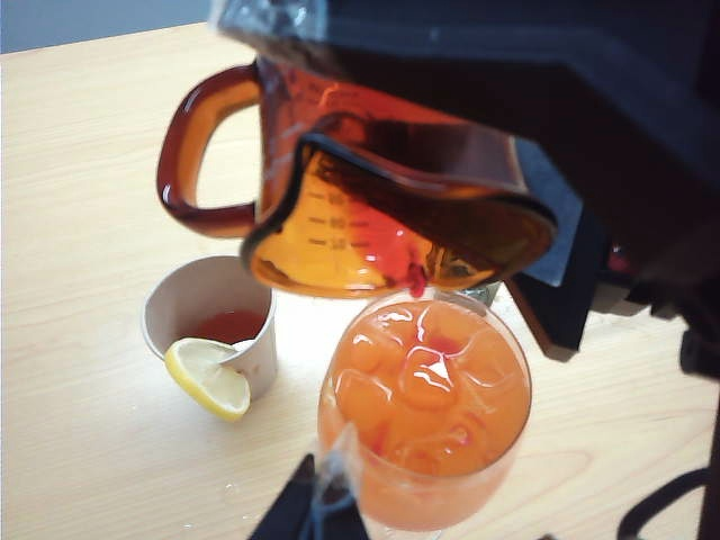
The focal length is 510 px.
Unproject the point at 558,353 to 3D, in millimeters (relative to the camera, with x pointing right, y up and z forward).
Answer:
(52, -23, 140)

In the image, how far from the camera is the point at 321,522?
0.08 metres

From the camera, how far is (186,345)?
0.28 m

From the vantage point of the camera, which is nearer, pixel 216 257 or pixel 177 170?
pixel 177 170

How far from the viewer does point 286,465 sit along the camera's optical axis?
33.7 cm

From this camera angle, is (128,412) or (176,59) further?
(176,59)

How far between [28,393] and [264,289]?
0.19m

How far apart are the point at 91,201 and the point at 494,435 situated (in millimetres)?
428

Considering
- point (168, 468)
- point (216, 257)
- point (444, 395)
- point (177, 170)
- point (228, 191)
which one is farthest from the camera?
point (228, 191)

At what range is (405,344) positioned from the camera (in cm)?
17.6

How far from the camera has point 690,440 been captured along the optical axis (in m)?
0.35

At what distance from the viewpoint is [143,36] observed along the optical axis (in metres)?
0.59

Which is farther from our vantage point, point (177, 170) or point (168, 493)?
point (168, 493)

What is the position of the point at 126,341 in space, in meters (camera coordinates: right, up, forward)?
(-0.181, -0.052, 0.383)

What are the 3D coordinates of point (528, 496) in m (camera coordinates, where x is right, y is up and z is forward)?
(0.102, -0.144, 0.329)

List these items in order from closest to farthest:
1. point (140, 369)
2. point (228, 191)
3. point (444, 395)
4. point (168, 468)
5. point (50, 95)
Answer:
point (444, 395) → point (168, 468) → point (140, 369) → point (228, 191) → point (50, 95)

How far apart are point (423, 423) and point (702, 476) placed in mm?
281

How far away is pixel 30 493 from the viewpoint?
32.5 cm

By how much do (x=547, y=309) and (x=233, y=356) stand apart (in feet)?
0.64

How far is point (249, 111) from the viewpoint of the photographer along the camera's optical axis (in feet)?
1.72

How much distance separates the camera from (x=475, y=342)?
17.6 centimetres

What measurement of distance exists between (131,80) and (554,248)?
1.822ft

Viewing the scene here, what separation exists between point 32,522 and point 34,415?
0.07 meters
